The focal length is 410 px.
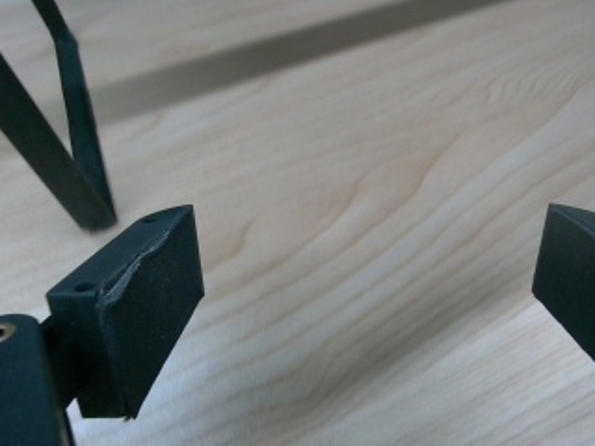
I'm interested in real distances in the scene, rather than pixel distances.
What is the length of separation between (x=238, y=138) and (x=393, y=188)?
8.4 centimetres

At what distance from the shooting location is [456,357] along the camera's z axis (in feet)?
0.450

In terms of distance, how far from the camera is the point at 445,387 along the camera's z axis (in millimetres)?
133

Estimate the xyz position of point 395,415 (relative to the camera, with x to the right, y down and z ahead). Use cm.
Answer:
(3.2, 6.3, 13.0)

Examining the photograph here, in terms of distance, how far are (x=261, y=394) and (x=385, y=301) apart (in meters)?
0.055

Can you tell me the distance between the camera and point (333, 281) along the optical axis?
15.6 cm

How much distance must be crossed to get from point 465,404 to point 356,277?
58mm

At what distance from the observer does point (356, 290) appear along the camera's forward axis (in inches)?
6.04

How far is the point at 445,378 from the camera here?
13.4 centimetres

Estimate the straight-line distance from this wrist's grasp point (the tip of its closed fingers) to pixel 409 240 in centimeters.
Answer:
5.7

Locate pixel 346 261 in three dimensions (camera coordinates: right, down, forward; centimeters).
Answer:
(2.0, 1.5, 16.0)

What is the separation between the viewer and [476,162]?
186 mm

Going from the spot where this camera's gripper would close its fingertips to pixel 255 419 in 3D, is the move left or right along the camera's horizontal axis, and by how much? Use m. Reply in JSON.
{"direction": "left", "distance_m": 0.034}

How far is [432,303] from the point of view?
0.487 feet

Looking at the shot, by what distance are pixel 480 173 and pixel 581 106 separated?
0.259 ft

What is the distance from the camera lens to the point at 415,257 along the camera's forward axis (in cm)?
15.9

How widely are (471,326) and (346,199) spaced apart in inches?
2.89

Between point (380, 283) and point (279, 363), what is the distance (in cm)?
4.7

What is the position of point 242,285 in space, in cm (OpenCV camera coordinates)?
(-2.1, 2.4, 16.1)

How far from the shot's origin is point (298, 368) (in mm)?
141

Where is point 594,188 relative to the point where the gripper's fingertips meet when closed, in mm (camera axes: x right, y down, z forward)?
(113, -23, 56)
